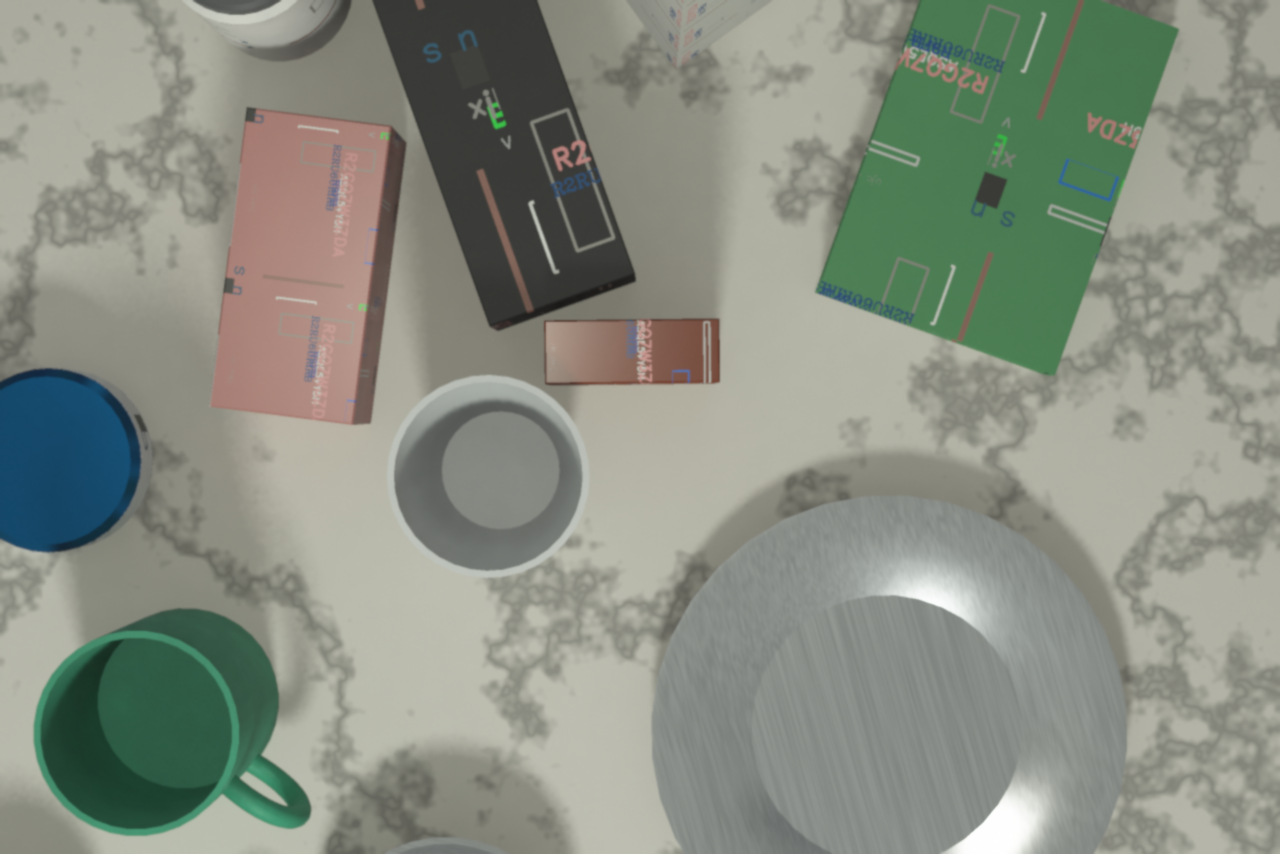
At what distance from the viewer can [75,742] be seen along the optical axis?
109.9 centimetres

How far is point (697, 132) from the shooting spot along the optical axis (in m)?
1.15

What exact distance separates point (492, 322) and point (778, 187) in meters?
0.16

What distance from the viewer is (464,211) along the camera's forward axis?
1.09m

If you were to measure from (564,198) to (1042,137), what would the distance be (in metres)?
0.23

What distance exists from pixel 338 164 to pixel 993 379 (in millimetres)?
323

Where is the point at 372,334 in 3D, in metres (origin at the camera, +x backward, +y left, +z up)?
(-1.113, 0.122, 0.042)

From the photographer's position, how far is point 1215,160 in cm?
115.4

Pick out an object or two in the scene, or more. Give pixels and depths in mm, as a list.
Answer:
- mug (164, 726): 1153 mm

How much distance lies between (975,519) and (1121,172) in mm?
174

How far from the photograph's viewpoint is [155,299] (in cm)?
115.5

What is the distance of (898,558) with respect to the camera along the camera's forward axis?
3.760 feet

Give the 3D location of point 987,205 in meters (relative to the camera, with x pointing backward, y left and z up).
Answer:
(-1.133, -0.161, 0.103)

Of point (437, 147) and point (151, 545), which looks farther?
point (151, 545)

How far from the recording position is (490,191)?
108.6 cm

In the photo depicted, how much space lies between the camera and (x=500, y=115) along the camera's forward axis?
108.6 centimetres

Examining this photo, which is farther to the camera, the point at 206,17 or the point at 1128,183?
the point at 1128,183
